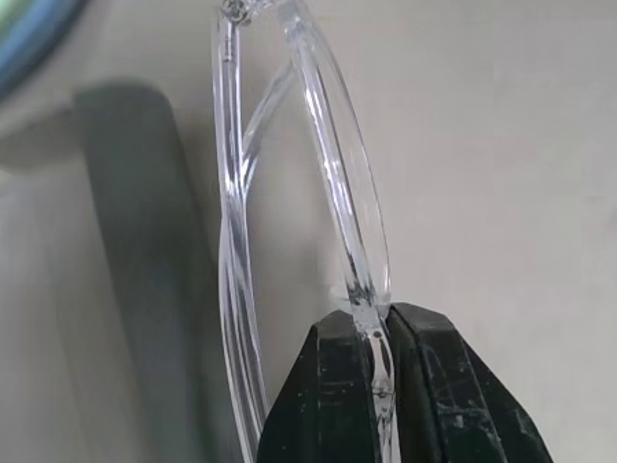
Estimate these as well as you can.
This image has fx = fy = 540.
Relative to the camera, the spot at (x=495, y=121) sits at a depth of 5 in.
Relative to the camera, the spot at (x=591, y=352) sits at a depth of 5 in.
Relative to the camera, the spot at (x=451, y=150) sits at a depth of 5 in.
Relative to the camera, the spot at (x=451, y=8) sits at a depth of 5 in.
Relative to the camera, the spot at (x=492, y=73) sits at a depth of 5 in.
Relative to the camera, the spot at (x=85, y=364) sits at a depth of 6 in.
